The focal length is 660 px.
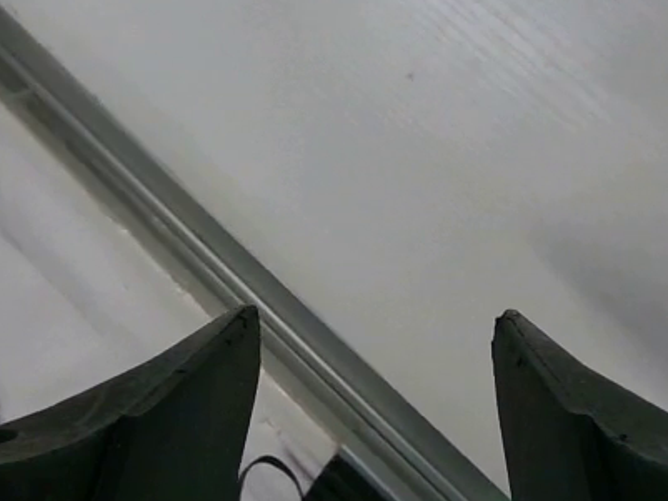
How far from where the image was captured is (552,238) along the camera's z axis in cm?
21.4

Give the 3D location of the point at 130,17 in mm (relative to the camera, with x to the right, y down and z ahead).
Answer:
(-95, -109, 314)

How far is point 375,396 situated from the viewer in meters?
0.32

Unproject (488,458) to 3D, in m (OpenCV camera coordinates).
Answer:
(0.068, 0.091, 0.283)

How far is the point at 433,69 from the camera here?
0.22m

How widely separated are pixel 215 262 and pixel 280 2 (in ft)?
0.52

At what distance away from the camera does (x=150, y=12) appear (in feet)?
0.99

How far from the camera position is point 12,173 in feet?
1.55

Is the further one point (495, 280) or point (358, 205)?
point (358, 205)

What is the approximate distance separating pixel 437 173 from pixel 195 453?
0.15m

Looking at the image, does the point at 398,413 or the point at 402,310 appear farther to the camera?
the point at 398,413

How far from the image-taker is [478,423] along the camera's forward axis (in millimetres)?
277

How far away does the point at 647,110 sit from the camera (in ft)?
0.57

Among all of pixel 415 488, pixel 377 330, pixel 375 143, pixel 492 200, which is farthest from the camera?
pixel 415 488

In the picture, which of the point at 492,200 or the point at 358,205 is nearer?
the point at 492,200

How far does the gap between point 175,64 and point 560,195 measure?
0.624ft

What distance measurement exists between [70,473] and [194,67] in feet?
0.84

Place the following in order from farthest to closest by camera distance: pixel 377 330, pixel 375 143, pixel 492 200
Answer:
pixel 377 330 > pixel 375 143 > pixel 492 200

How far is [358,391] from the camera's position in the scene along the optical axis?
32.8 centimetres

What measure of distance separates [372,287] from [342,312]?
1.11 inches

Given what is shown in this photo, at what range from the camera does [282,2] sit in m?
0.25

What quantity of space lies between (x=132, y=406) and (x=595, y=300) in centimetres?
16.7

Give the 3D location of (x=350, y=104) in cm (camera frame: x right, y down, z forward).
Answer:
(0.7, -5.5, 24.7)
